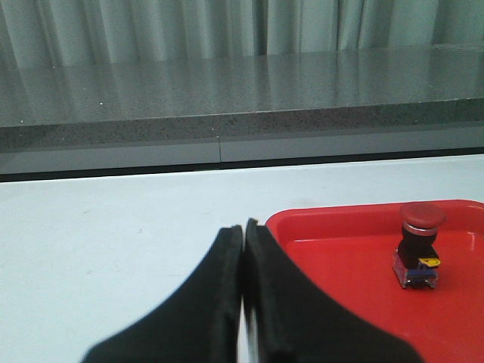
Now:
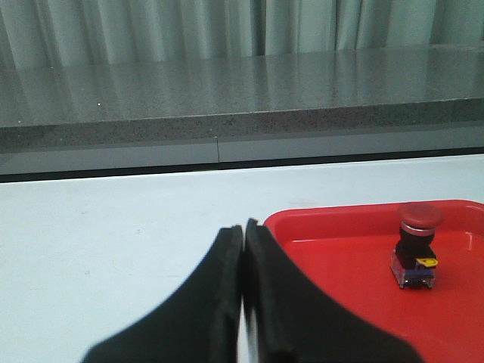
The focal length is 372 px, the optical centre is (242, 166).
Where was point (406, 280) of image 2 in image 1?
[408, 280]
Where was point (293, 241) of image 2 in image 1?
[294, 241]
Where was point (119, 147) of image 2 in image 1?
[121, 146]
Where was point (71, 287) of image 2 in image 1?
[73, 286]
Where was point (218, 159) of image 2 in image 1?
[220, 158]
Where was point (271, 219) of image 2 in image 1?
[273, 219]
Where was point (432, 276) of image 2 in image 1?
[434, 276]
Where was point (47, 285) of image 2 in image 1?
[48, 284]
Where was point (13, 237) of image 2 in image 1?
[15, 237]
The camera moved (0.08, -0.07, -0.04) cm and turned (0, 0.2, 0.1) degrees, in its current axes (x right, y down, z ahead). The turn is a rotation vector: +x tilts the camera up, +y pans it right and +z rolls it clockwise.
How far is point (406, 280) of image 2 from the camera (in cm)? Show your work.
Same point in image 1: (408, 280)
Lens distortion: small
With the camera's turn undone = (408, 280) rotated by (0, -0.2, -0.1) degrees = (407, 280)
Parallax in x = 407 - 406 = 1 px, too small to triangulate
Depth ≈ 34.7 cm
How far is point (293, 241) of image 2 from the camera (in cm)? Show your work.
Same point in image 1: (294, 241)
Lens distortion: small
With the camera's turn undone = (294, 241) rotated by (0, -0.2, -0.1) degrees = (293, 241)
Parallax in x = 293 - 293 = 0 px, too small to triangulate
Depth ≈ 42.9 cm
